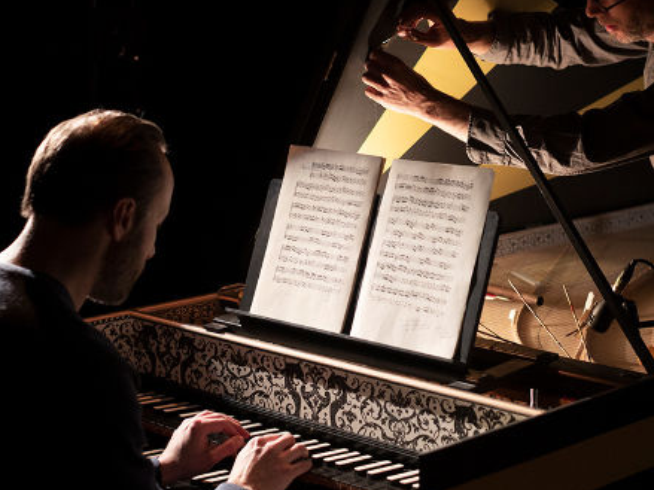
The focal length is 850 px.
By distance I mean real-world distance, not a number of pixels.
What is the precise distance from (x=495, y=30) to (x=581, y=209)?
28.4 inches

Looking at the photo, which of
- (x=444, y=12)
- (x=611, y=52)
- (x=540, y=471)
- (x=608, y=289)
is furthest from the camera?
(x=611, y=52)

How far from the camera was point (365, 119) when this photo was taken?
9.02ft

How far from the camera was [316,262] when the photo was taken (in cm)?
210

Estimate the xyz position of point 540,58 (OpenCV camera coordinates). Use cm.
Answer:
(65, -56, 254)

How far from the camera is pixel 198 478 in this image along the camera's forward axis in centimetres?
192

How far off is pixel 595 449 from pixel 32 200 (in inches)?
42.7

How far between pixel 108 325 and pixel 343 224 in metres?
0.77

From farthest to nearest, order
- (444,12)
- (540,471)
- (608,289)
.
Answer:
(444,12), (608,289), (540,471)

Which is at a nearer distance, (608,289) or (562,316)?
(608,289)

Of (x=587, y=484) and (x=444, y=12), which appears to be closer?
(x=587, y=484)

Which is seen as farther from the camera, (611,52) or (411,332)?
(611,52)

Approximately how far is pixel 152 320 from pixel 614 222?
1.53 meters

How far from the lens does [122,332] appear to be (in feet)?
8.03

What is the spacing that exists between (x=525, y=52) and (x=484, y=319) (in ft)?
2.85

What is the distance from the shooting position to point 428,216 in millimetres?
1922

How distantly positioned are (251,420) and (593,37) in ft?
4.77

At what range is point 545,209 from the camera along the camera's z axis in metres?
2.93

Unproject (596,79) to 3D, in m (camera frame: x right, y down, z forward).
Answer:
(0.92, -0.57, 2.87)

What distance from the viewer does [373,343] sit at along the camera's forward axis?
1.93 m

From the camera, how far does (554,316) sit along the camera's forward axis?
2.74 metres

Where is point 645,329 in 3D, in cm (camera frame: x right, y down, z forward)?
(101, 27, 268)

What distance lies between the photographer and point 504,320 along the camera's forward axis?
275cm
